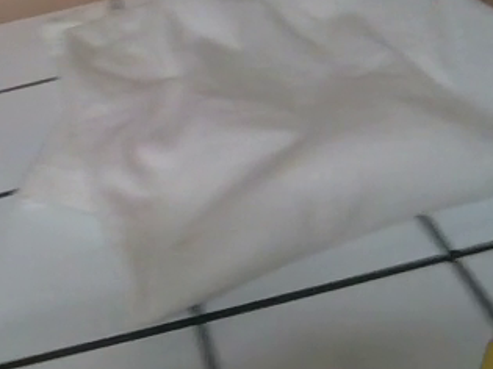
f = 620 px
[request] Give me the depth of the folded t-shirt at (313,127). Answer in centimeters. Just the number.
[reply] 27.0
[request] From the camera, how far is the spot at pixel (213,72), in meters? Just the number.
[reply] 0.314
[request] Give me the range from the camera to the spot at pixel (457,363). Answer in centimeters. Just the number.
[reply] 22.0
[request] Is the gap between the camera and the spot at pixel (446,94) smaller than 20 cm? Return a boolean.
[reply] False
